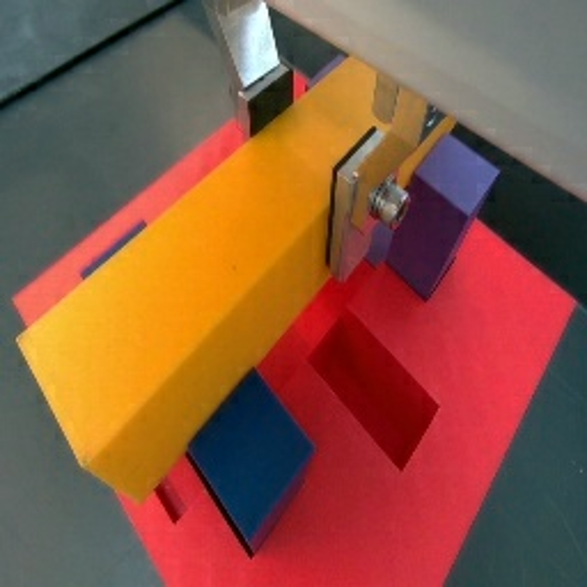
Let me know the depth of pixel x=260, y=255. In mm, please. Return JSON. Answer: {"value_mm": 107}
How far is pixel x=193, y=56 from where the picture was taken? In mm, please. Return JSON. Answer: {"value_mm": 382}
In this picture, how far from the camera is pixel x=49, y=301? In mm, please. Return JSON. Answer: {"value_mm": 199}
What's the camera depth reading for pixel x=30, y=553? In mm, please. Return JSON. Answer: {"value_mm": 198}
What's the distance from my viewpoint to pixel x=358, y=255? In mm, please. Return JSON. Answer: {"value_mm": 133}
